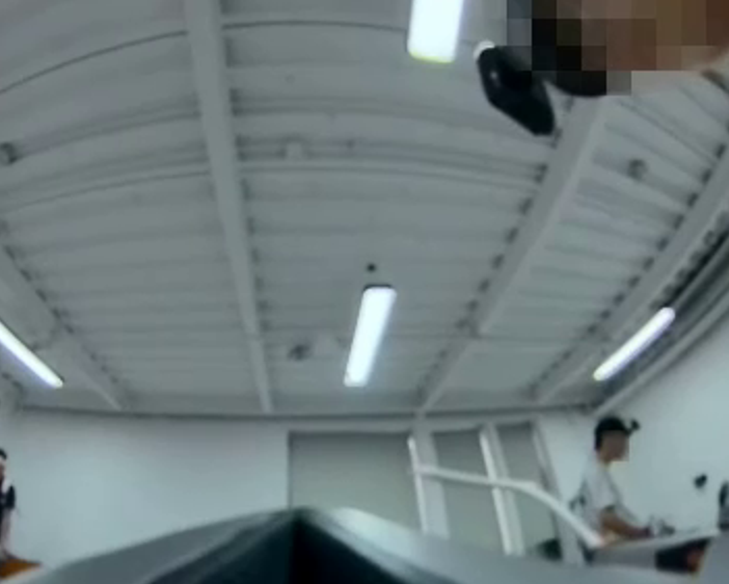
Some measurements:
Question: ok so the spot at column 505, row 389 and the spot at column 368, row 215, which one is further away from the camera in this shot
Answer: My answer is the spot at column 505, row 389.

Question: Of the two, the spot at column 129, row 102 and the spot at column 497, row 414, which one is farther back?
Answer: The spot at column 497, row 414 is farther.

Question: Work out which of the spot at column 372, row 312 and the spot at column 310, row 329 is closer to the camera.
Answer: It looks like the spot at column 372, row 312 is nearer.

